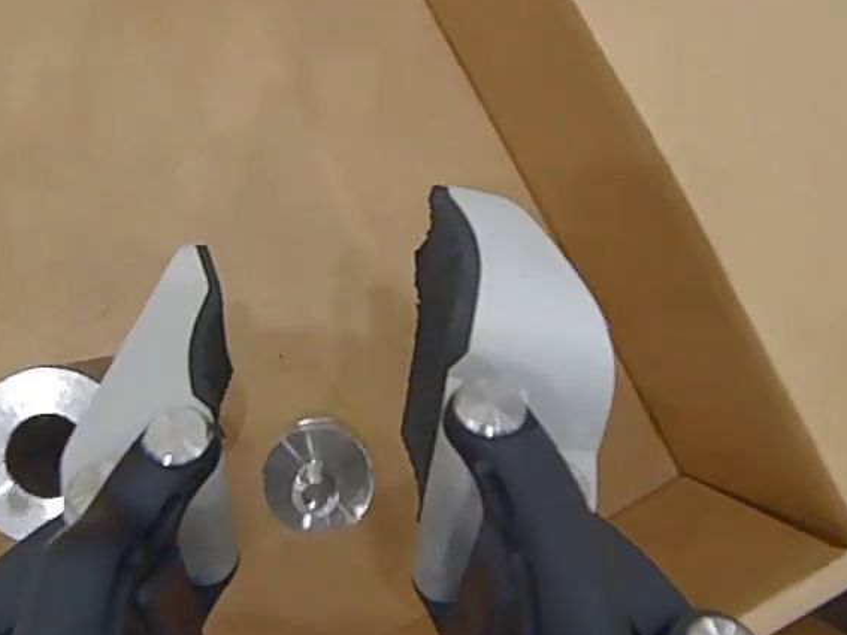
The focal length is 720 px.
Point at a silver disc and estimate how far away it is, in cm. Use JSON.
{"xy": [318, 475], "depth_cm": 20.0}
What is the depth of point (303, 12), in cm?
21.3
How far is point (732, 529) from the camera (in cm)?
16.3
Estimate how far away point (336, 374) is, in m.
0.204
